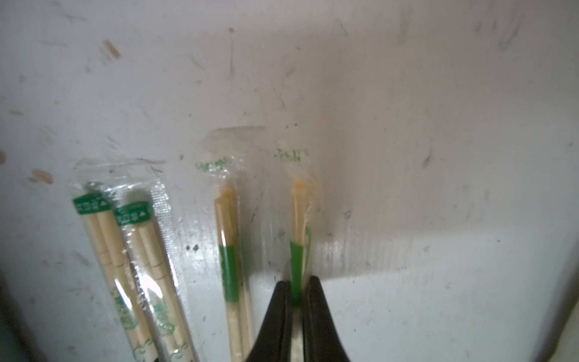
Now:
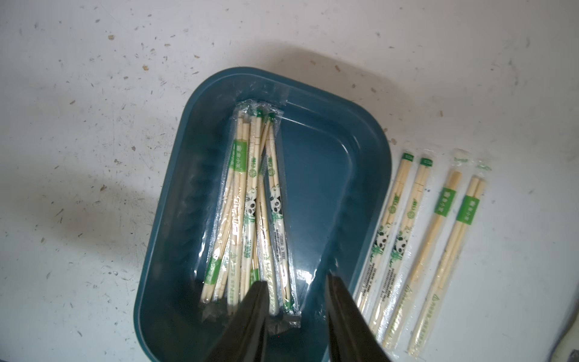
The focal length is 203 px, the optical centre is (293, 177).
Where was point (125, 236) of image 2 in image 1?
out of view
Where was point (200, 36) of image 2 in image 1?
out of view
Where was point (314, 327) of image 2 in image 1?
out of view
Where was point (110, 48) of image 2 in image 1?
out of view
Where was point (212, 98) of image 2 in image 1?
out of view
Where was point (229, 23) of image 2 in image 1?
out of view
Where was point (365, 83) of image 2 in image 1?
out of view
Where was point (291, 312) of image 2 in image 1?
out of view
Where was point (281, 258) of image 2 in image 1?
out of view
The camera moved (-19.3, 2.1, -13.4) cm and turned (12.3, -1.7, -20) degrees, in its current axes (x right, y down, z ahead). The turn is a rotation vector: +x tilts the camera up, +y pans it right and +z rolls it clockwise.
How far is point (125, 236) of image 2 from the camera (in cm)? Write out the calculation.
Match in image 1: out of view, so can't triangulate
Estimated depth ≈ 22.3 cm
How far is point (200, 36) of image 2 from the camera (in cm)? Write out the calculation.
Match in image 1: out of view, so can't triangulate
Estimated depth ≈ 20.8 cm
